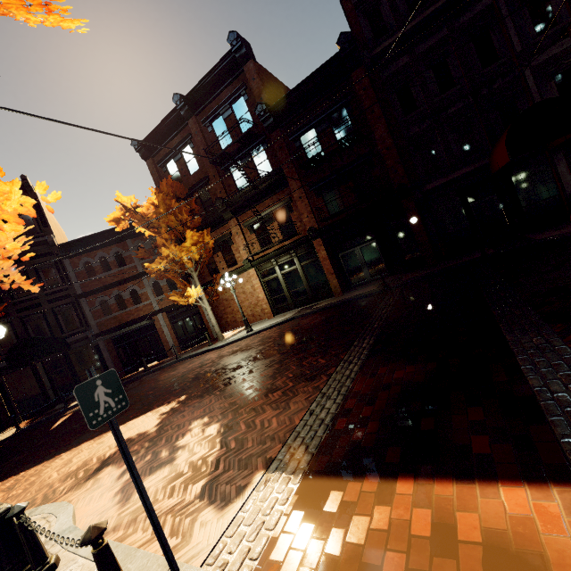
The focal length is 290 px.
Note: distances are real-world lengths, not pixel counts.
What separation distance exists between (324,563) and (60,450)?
1008 cm

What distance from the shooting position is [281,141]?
15977 millimetres

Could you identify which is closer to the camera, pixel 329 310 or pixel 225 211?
pixel 329 310

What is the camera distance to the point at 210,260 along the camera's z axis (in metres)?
20.8

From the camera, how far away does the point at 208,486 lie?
3.96 metres

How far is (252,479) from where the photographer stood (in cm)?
374

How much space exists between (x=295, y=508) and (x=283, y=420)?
1.95 m

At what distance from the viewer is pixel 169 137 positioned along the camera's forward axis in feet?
64.7

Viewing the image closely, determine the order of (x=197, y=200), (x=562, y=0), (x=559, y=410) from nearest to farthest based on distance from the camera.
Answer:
(x=559, y=410) → (x=562, y=0) → (x=197, y=200)

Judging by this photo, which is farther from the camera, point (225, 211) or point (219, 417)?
point (225, 211)

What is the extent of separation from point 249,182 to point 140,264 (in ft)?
31.4

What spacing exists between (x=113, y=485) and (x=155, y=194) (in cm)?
1368

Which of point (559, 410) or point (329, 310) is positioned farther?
point (329, 310)

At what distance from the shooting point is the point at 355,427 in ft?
13.0

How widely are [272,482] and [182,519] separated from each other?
119 centimetres

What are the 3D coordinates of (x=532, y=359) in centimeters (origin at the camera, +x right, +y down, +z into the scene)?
(337, 102, 390)

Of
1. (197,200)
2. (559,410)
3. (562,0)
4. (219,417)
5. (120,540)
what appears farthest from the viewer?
(197,200)

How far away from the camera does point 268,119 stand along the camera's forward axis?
51.6 ft

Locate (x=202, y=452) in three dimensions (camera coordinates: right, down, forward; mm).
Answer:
(-1436, 2911, 4969)

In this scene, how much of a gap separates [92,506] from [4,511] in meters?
1.61

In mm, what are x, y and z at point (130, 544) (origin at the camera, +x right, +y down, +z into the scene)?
(-1871, 3133, 3451)

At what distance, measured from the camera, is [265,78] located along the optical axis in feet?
55.1

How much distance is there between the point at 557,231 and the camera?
10.5 meters
